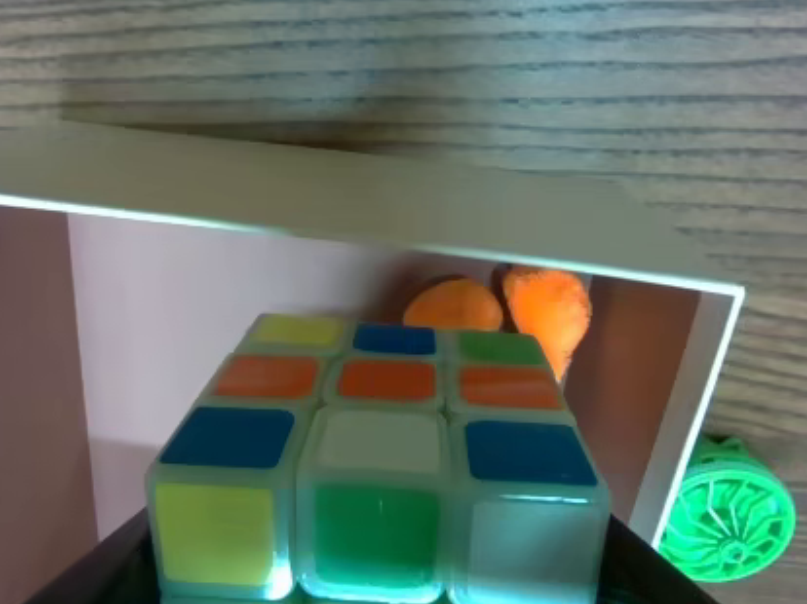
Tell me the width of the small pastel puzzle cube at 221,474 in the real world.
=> around 1.7 cm
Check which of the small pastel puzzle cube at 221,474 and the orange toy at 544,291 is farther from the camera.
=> the orange toy
